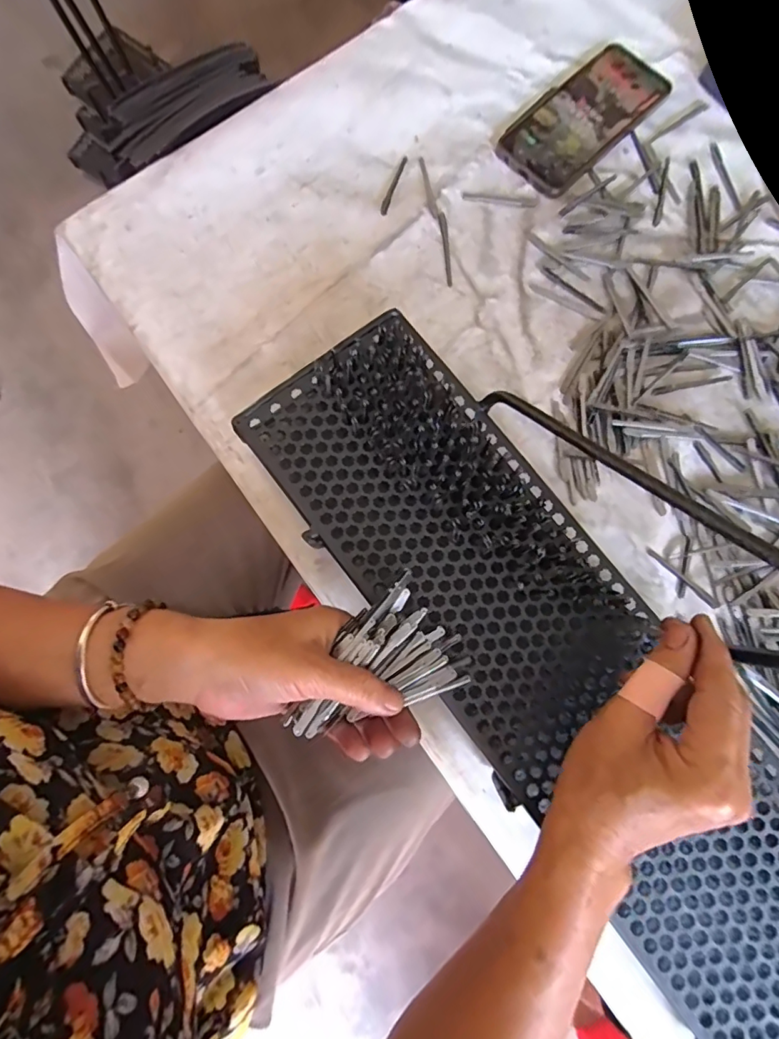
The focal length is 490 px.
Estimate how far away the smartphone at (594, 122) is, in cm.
46.0
